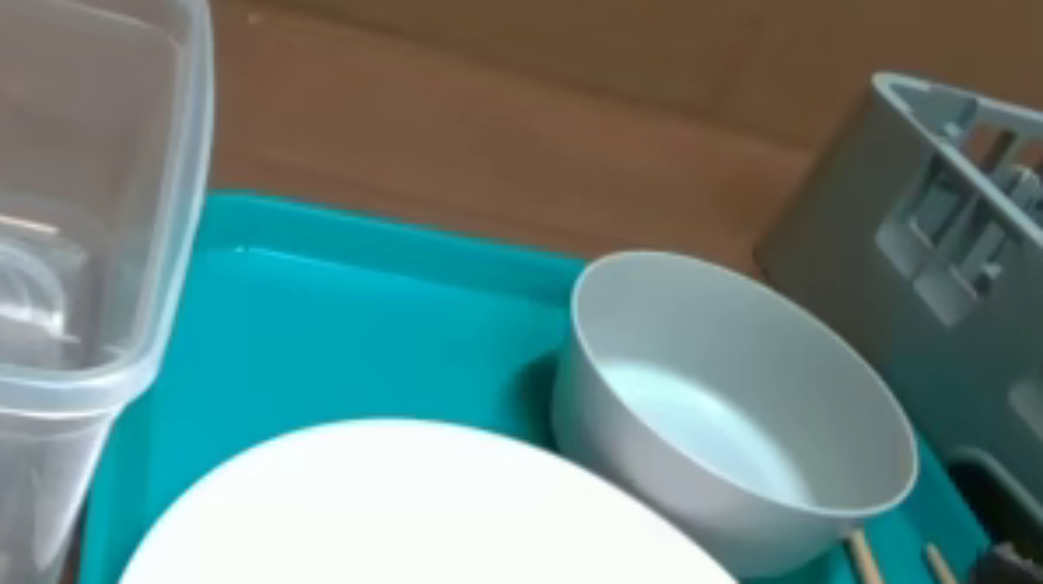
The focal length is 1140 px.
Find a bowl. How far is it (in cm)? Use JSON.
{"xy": [722, 407], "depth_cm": 41.2}
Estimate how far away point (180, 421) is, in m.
0.330
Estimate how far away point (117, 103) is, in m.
0.341
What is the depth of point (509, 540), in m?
0.317
